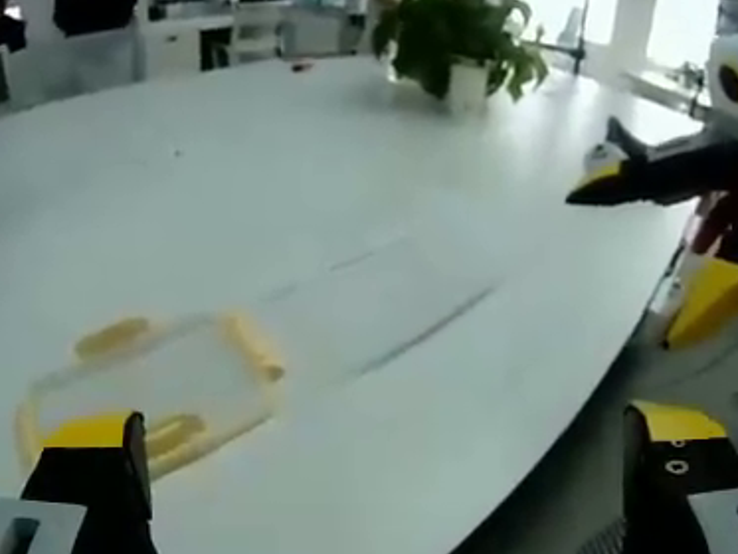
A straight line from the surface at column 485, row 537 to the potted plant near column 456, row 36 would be 0.80 m long.
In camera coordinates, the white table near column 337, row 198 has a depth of 0.50 m.
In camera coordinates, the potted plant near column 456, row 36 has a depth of 0.71 m.
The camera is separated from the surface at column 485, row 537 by 0.21 m.
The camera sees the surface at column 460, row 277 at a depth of 0.39 m.
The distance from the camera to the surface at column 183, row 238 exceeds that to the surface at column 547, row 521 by 0.20 m.
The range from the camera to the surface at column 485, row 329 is 0.34 m.
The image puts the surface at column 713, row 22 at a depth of 3.06 m.
